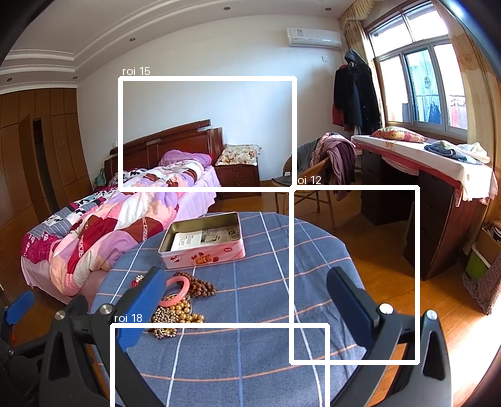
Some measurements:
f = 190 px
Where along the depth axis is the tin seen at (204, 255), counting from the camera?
about 1.3 ft
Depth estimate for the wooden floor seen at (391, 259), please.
about 3.4 ft
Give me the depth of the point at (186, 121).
about 7.9 ft
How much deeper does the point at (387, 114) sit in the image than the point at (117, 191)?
about 1.7 ft
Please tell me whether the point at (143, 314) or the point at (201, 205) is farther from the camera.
the point at (201, 205)
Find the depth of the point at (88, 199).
about 5.1 ft
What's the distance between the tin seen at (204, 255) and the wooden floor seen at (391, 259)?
about 4.3 ft
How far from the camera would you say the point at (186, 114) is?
about 7.8 ft
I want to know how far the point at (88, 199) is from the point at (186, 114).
about 5.7 ft
